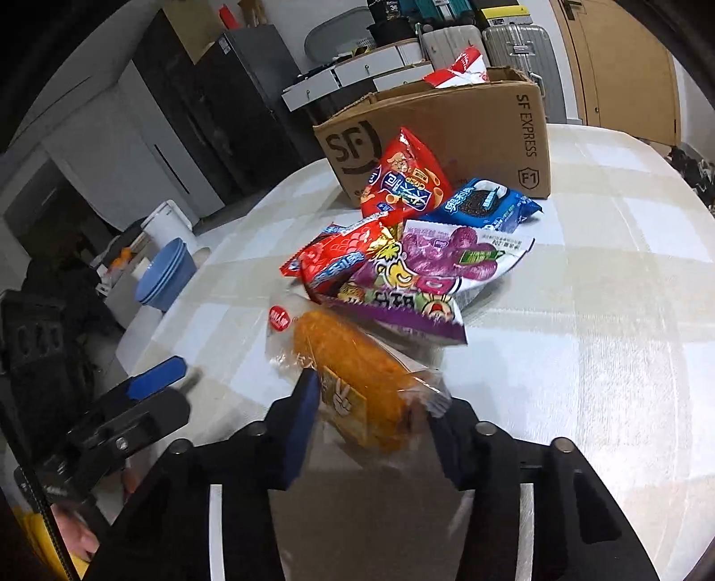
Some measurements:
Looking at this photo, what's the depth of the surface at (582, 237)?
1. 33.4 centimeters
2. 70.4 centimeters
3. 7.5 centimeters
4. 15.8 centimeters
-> 4.
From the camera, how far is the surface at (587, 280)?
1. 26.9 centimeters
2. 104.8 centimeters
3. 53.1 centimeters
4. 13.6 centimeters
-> 4.
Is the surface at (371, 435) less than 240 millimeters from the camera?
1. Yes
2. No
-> 1.
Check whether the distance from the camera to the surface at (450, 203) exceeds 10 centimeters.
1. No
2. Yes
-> 2.
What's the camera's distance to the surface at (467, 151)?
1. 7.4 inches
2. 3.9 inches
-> 1.
